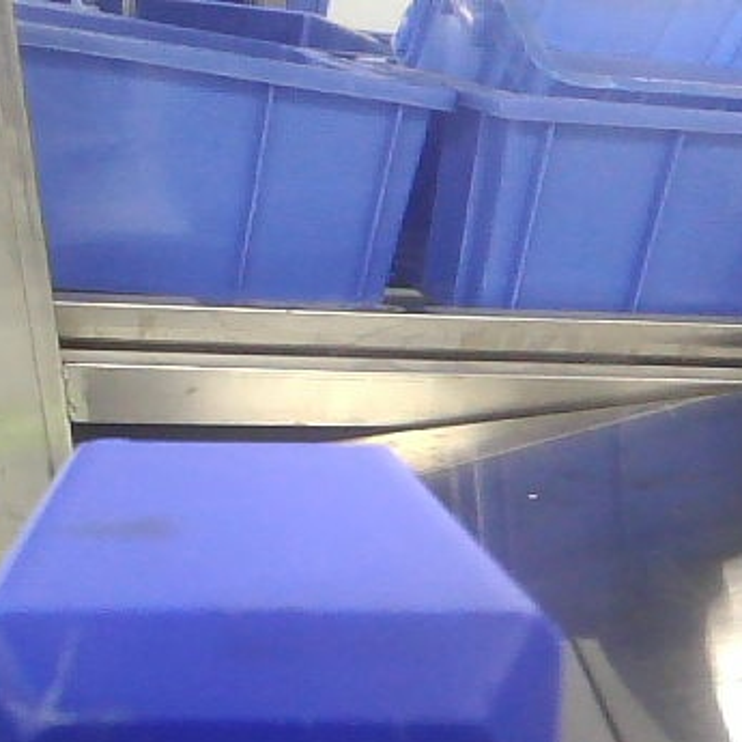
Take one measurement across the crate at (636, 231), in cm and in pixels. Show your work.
True span: about 13.9 cm
Edges: (630, 310), (646, 106)
Span in pixels = sqrt((646 - 630)^2 + (310 - 106)^2) = 205 px
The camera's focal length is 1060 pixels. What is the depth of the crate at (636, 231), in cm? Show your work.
Distance = focal length * true span / span in pixels = 1060 * 13.9 / 205 = 71.9 cm
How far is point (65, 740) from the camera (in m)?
0.066
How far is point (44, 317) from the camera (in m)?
0.601
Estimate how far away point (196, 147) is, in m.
0.693
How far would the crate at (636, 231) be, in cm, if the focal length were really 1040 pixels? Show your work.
Distance = focal length * true span / span in pixels = 1040 * 13.9 / 205 = 70.5 cm
